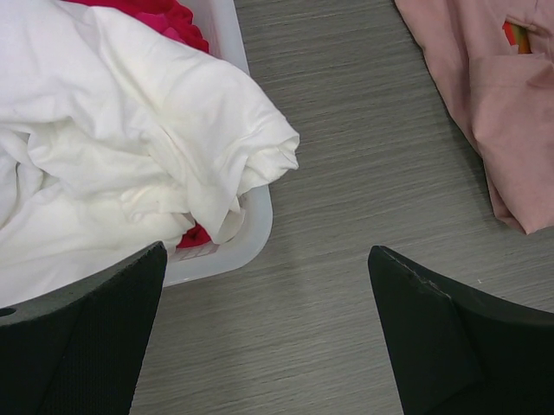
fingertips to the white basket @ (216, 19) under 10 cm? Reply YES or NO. NO
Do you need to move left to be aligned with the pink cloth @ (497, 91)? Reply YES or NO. NO
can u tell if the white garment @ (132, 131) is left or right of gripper left
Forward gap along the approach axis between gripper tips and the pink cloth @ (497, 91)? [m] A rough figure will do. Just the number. 0.22
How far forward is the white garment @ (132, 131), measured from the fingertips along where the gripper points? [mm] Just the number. 86
